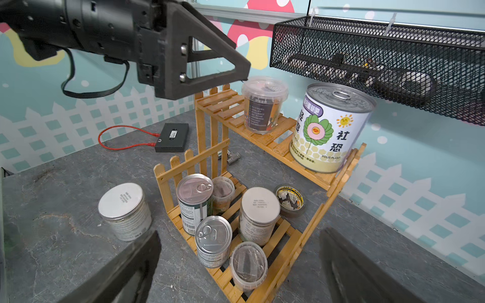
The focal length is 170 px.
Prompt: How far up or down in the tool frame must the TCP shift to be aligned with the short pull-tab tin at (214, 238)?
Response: Down 22.3 cm.

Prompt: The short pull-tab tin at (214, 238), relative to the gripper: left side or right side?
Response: Left.

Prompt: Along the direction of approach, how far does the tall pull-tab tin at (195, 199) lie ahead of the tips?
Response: 19.6 cm.

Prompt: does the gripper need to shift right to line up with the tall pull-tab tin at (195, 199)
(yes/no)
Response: No.

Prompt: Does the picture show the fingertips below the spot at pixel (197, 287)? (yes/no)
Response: No.

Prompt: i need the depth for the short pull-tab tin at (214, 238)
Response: 34.6 cm.

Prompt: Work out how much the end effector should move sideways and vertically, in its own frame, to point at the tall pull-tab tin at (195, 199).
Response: Left 9.0 cm / down 15.1 cm.

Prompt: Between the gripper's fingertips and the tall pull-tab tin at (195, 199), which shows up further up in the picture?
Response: The tall pull-tab tin at (195, 199).

